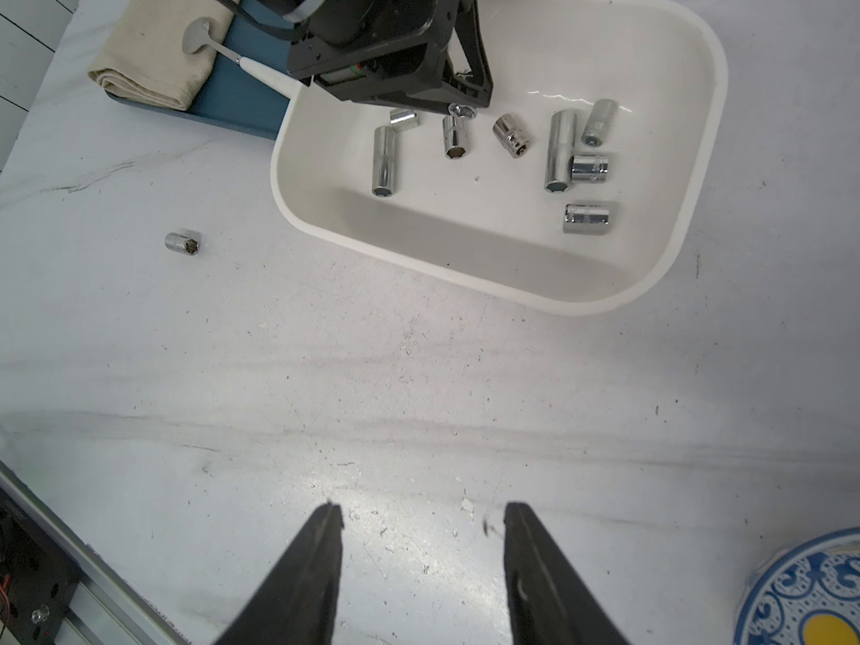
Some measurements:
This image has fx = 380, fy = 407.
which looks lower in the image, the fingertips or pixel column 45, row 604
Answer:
pixel column 45, row 604
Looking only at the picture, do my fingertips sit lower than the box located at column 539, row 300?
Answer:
yes
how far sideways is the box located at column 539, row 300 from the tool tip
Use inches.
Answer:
right by 2.2 in
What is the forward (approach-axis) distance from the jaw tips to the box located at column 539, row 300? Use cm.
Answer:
10.9 cm
